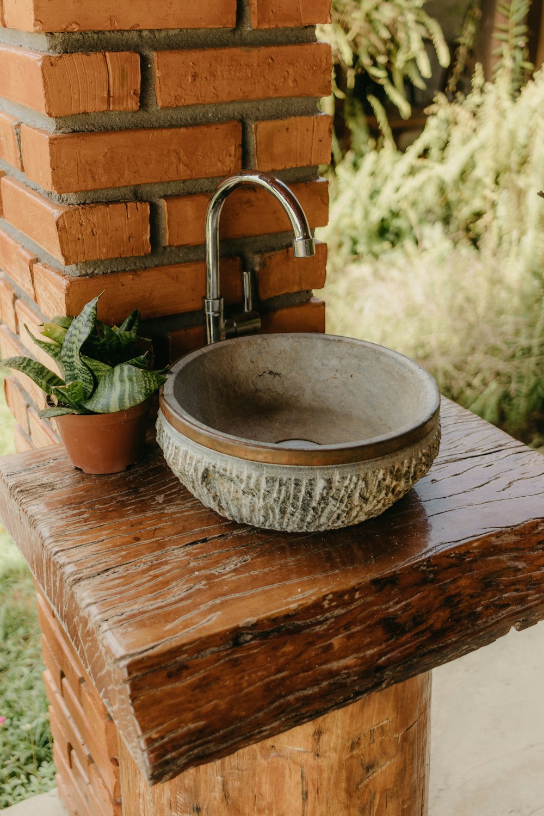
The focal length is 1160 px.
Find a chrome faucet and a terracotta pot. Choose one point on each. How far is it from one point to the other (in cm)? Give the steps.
Chrome faucet: pixel (213, 252), depth ≈ 150.6 cm
Terracotta pot: pixel (104, 438), depth ≈ 140.7 cm
Gap across the image ≈ 27.1 cm
Depth gap = 150.6 − 140.7 = 9.9 cm
Total distance = √(gap across the image² + depth gap²) = √(27.1² + 9.9²) = 28.9 cm
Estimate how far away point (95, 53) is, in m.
1.399
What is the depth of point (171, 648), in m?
1.185
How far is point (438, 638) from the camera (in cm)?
133.9
